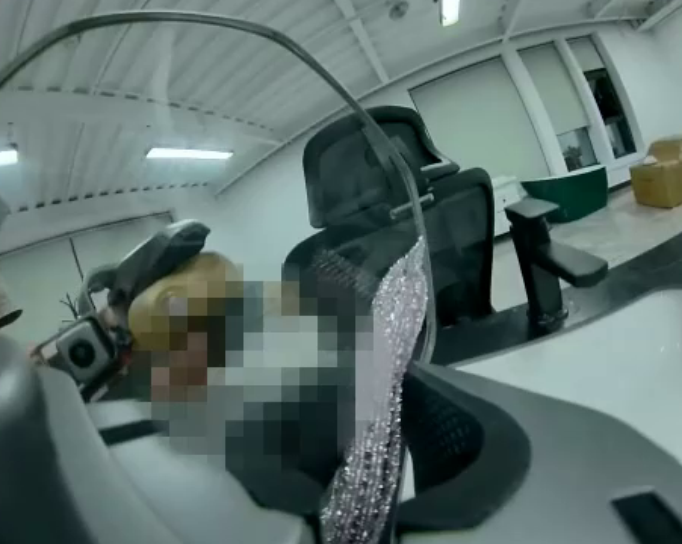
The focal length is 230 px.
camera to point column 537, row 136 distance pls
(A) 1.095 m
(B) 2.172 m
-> B
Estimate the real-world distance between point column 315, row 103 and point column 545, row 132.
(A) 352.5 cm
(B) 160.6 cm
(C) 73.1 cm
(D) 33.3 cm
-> A
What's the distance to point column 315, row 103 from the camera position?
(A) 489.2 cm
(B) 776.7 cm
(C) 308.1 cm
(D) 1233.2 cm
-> C
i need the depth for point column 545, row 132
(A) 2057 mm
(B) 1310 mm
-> A
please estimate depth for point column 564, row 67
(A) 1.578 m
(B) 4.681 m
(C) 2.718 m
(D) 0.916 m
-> A
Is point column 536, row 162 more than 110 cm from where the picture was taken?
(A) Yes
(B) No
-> A
